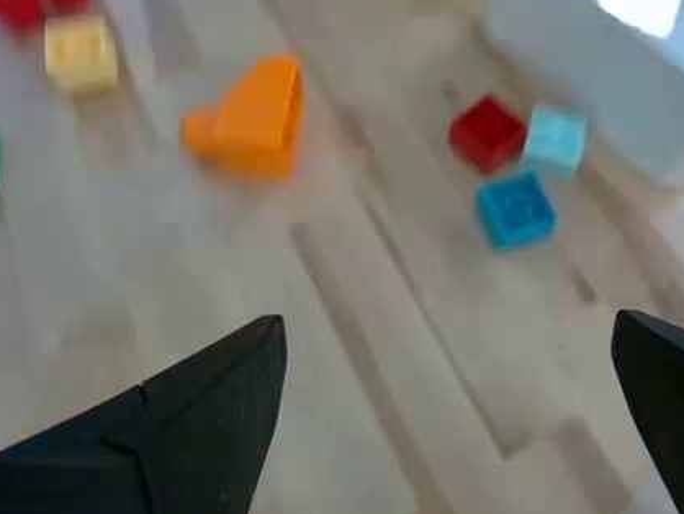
Cropping in from just one edge, from which edge, bottom or top, would the light blue block at (553, 149) survive longer than the die at (81, 58)? top
If the picture loses rows of pixels from its top, does the light blue block at (553, 149) outlast the die at (81, 58)? yes
If the die at (81, 58) is the target, which direction of camera turn would correct the aim, left or right? left
Which direction, as seen by the camera, would carry the red block at (488, 131) away from the die at (81, 58) rather than toward it: left or right? right
If a grasp were aimed at the exact centre of this view, on which side of the light blue block at (553, 149) would the gripper close, left or right? left
